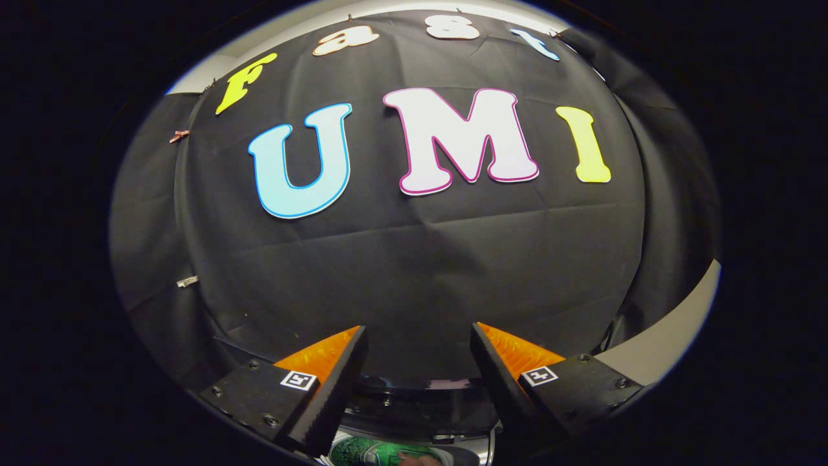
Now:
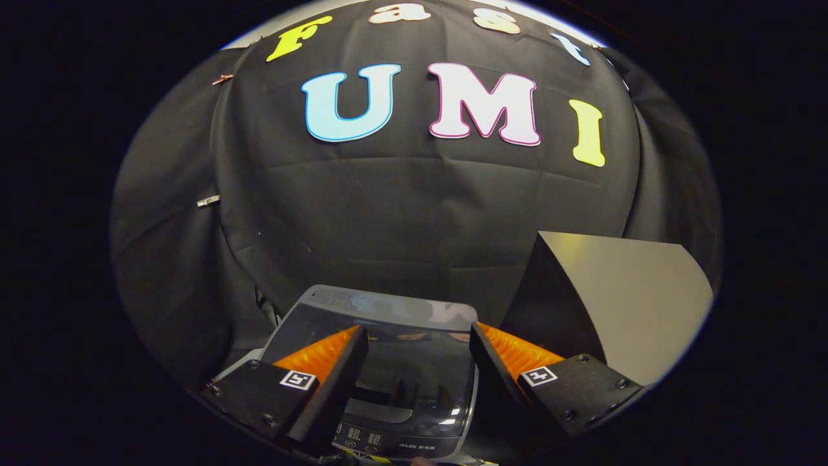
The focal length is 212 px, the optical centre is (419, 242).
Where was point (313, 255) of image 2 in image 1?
[303, 342]
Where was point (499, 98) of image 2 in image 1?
[478, 123]
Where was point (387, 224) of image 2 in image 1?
[374, 308]
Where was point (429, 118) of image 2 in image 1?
[397, 170]
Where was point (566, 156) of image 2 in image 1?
[570, 180]
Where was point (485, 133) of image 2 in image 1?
[471, 177]
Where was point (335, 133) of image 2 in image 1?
[291, 206]
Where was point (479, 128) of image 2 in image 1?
[462, 171]
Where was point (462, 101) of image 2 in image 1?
[433, 138]
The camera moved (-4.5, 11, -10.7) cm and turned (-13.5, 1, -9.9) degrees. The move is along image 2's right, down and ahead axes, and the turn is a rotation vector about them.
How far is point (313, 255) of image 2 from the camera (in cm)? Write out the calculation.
Match in image 1: (303, 342)
Lens distortion: too large to triangulate
Depth ≈ 69.2 cm
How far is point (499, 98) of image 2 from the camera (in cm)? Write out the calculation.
Match in image 1: (478, 123)
Lens distortion: too large to triangulate
Depth ≈ 44.4 cm
